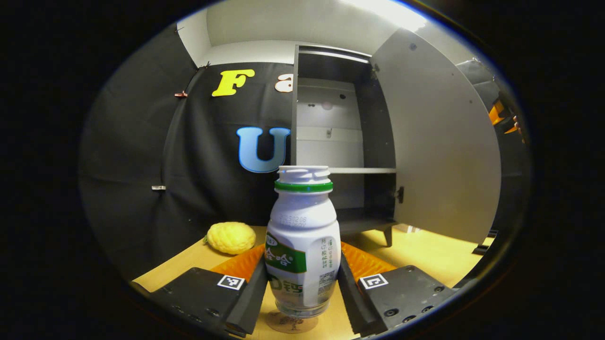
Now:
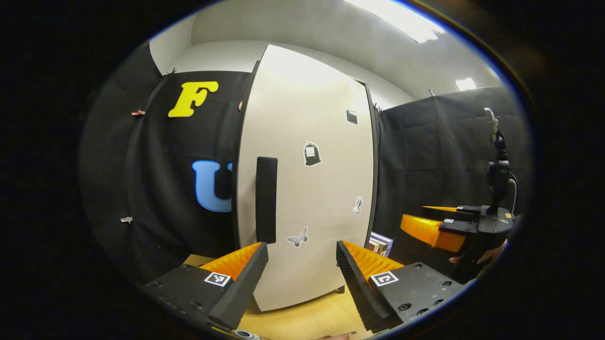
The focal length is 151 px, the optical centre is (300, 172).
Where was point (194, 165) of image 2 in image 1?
[239, 131]
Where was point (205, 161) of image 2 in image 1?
[249, 128]
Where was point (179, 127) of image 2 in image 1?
[223, 103]
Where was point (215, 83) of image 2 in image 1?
[251, 70]
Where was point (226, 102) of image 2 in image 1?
[263, 84]
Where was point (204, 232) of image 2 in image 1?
[243, 195]
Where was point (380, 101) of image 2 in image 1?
hidden
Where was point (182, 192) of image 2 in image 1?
[224, 156]
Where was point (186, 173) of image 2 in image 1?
[230, 140]
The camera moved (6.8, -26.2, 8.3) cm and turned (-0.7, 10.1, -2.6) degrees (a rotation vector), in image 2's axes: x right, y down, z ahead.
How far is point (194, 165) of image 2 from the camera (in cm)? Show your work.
In image 1: (239, 131)
Lens distortion: too large to triangulate
Estimated depth ~ 67.1 cm
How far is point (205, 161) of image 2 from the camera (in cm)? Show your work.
In image 1: (249, 128)
Lens distortion: too large to triangulate
Estimated depth ~ 69.2 cm
